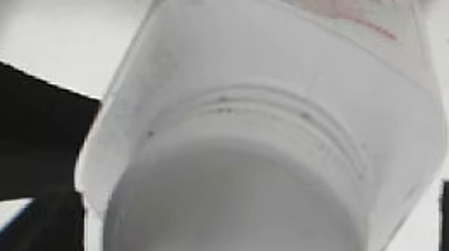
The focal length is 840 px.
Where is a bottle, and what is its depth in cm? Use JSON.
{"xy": [264, 145], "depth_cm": 11.8}
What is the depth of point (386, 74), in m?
0.14
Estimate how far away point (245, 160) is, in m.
0.12
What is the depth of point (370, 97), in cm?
13.9
